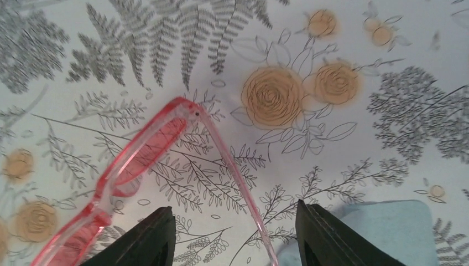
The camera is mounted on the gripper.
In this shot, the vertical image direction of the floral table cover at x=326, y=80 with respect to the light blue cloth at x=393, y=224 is up.
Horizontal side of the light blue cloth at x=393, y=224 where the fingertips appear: left
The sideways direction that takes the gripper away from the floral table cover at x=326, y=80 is left.
